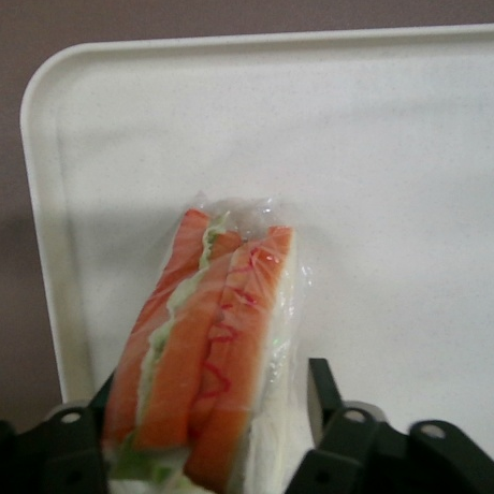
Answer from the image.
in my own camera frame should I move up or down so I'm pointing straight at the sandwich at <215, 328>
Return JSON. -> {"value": "up"}
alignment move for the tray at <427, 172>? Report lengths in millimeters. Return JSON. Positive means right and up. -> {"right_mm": 93, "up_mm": 79}
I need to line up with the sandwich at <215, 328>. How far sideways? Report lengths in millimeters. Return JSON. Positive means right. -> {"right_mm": -2}
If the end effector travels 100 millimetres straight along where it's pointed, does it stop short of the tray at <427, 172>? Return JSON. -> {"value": false}
